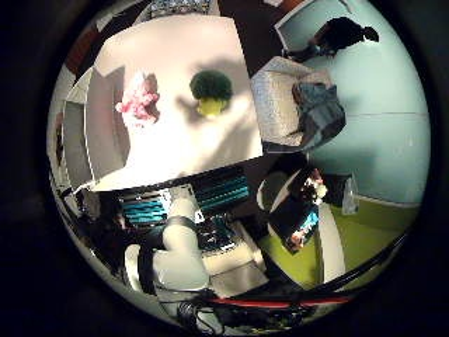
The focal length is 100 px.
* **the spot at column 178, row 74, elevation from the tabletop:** 0.0cm
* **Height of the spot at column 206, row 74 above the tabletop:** 8.3cm
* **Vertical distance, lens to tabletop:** 37.3cm
